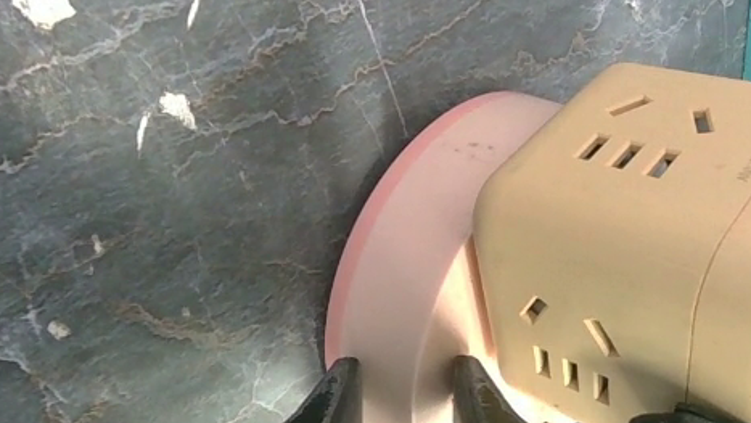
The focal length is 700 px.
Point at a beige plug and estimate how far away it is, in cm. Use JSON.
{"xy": [684, 214], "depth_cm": 10.9}
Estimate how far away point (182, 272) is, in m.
0.129
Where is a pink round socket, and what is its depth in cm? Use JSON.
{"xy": [404, 312], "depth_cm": 14.4}
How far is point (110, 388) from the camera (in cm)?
12.7
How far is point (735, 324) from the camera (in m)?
0.102
